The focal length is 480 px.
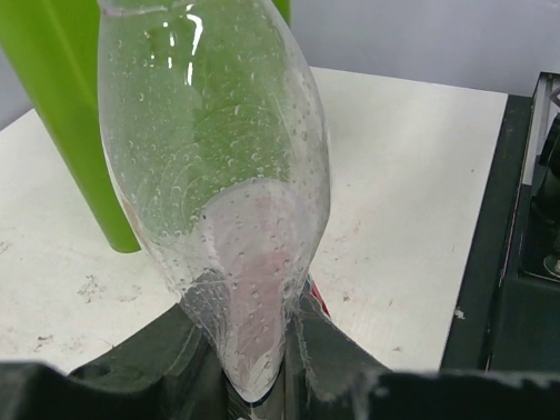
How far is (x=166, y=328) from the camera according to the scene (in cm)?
9.6

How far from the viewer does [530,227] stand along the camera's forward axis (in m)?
0.503

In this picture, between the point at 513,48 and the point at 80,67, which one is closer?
the point at 80,67

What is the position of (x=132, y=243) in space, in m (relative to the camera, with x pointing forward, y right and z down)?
(0.525, -0.162, 0.038)

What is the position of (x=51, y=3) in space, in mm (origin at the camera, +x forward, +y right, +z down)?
(341, -162, -146)

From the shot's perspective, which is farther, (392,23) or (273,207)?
(392,23)

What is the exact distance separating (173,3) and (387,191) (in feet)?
1.690

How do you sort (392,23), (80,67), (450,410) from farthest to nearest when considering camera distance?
(392,23)
(80,67)
(450,410)

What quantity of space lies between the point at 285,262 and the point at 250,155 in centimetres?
2.2

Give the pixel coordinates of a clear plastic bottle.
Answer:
(213,143)

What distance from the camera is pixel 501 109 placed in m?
0.684

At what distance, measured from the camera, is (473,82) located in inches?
30.53

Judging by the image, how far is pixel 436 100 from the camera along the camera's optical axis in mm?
713

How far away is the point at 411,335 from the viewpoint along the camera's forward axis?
0.431 meters

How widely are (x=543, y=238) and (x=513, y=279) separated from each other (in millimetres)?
64

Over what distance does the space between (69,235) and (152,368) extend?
0.535m

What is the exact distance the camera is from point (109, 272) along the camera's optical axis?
513 millimetres

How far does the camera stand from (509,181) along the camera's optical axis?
0.573m
